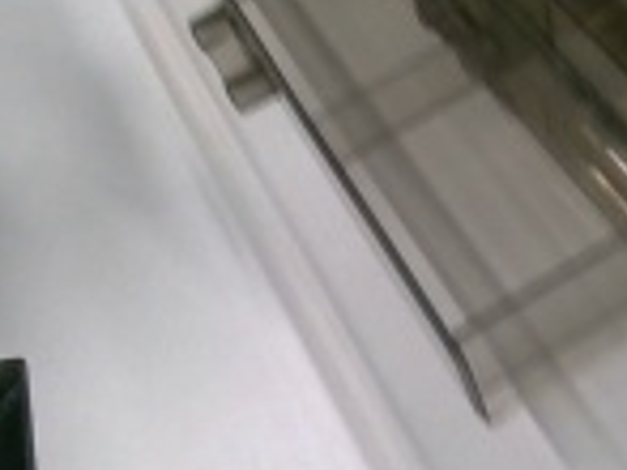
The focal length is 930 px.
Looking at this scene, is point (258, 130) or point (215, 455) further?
point (258, 130)

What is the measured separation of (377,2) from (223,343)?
0.130 meters

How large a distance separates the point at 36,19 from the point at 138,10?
0.041 m

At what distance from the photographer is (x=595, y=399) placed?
0.708 ft

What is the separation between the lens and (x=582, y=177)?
252 mm

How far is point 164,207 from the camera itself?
0.287 meters

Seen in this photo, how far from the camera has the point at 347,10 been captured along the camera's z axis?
315 mm

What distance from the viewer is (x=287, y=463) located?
228mm

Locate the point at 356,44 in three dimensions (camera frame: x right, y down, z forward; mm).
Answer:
(15, -61, 305)

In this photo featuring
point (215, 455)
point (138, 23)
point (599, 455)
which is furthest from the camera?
point (138, 23)

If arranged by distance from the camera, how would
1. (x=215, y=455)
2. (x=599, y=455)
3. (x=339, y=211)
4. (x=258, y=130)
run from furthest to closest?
1. (x=258, y=130)
2. (x=339, y=211)
3. (x=215, y=455)
4. (x=599, y=455)

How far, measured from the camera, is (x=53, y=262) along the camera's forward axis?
0.287m

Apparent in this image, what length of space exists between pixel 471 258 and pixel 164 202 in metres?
0.098

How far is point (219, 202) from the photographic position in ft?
0.925

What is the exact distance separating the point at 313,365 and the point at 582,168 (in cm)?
9.2

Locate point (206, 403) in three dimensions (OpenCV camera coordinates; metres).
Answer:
(-0.028, 0.045, 0.244)

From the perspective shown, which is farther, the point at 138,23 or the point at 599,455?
the point at 138,23

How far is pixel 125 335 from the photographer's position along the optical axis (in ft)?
0.867

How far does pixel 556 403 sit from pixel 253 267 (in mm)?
94

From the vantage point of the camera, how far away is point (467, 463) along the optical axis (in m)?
0.215

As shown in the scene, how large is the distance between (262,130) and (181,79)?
0.041m

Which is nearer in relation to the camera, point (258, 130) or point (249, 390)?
point (249, 390)

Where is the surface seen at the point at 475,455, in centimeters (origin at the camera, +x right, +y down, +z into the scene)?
(3.9, 5.2, 21.6)
